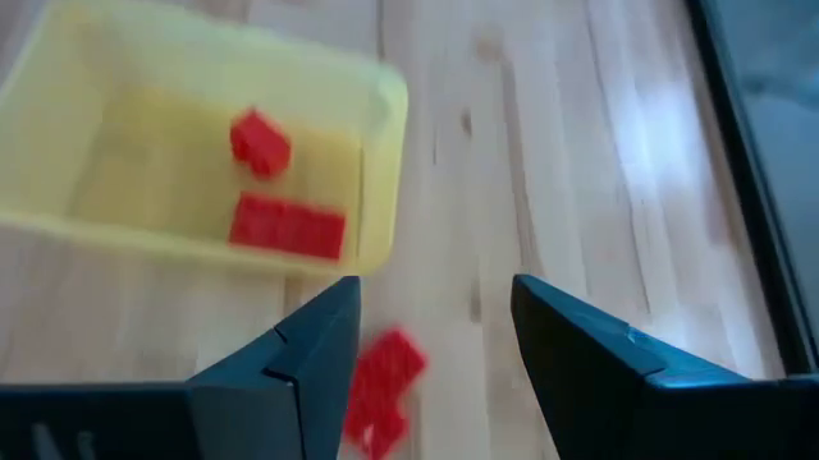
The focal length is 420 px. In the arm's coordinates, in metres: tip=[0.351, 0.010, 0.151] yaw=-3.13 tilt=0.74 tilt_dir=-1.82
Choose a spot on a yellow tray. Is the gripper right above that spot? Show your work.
Yellow tray: pixel (381, 118)
Going straight down, the gripper lands at: (364, 347)
Gap right in the image ≈ 0.001 m
Gap up in the image ≈ 0.137 m
Image right, in the arm's axes = (cos(yaw), sin(yaw)) = (cos(-3.13), sin(-3.13)) = (-1.000, -0.012)
Image up, in the arm's axes = (-sin(yaw), cos(yaw)) = (0.012, -1.000)
Move = gap right · image right + gap up · image up = 0.001 · (-1.000, -0.012) + 0.137 · (0.012, -1.000) = (0.001, -0.137) m
Target = tip + move = (0.351, 0.010) + (0.001, -0.137) = (0.352, -0.127) m
Length of the move = √(0.001² + (-0.137)²) = 0.137 m
Lined up (within 0.02 m)? 0.137 ≥ 0.02, so no
